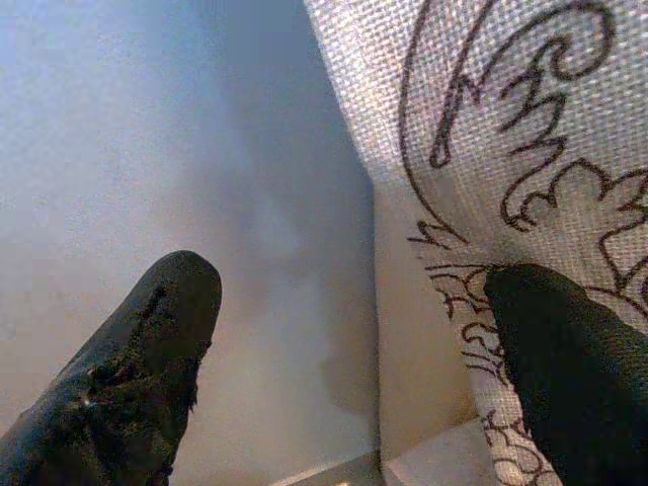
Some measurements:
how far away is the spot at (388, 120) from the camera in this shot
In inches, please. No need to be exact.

3 in

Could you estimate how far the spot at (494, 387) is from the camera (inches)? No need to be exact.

5 in

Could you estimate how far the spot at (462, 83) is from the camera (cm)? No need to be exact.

8 cm

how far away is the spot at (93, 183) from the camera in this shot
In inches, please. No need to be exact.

10 in

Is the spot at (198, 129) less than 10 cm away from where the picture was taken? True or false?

false

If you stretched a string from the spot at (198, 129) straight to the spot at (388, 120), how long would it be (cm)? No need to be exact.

19 cm

